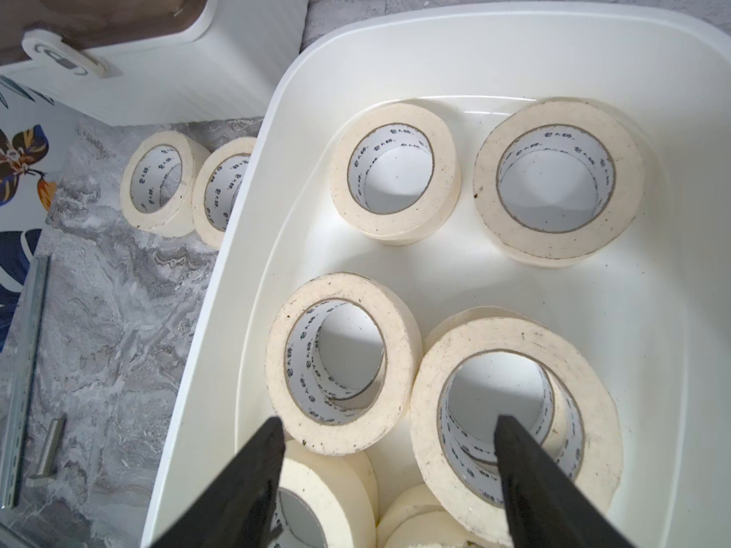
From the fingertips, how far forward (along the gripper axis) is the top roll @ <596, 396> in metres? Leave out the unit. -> 0.066
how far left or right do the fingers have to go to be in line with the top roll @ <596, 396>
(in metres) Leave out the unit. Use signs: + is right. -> 0.112
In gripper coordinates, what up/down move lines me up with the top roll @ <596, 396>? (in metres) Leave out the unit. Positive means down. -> 0.059
